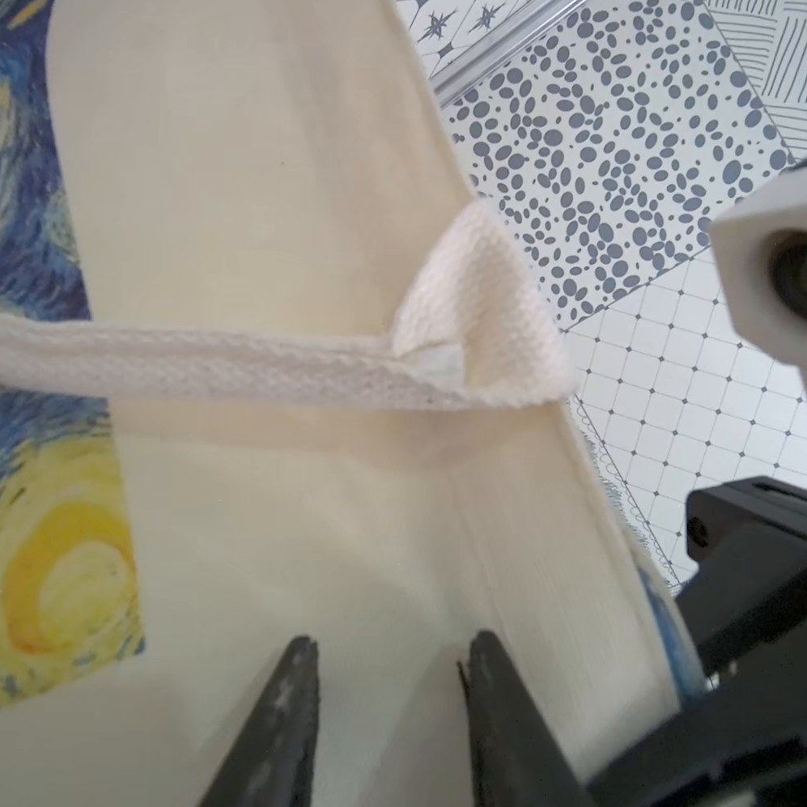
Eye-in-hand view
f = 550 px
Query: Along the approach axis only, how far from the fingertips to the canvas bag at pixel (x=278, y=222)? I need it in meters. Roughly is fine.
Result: approx. 0.05 m
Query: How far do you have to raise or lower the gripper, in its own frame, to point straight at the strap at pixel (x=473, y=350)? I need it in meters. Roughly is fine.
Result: 0.05 m up
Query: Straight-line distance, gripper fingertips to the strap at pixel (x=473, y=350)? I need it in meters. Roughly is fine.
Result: approx. 0.05 m
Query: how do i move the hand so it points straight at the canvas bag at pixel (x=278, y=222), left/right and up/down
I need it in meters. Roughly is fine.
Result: 0.02 m to the left; 0.06 m up
